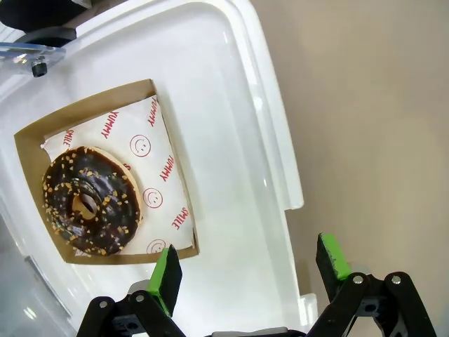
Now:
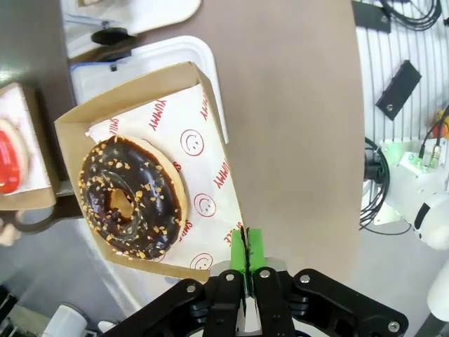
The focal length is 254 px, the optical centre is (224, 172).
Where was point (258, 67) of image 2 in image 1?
[340, 41]
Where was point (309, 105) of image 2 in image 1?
[423, 112]
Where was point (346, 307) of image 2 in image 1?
on the gripper
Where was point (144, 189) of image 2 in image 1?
moved
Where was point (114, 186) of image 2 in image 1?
moved
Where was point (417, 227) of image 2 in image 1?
out of view
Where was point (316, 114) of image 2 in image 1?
[432, 128]
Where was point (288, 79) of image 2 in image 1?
[392, 66]
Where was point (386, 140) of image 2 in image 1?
out of view
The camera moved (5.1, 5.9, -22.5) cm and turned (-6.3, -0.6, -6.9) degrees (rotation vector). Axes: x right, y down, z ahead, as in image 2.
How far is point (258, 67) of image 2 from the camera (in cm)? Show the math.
Match in image 1: (340, 41)
Lens distortion: too large to triangulate
Estimated depth ≈ 38.1 cm
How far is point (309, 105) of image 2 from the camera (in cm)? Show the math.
Match in image 1: (423, 112)
Lens distortion: too large to triangulate
Estimated depth ≈ 39.8 cm
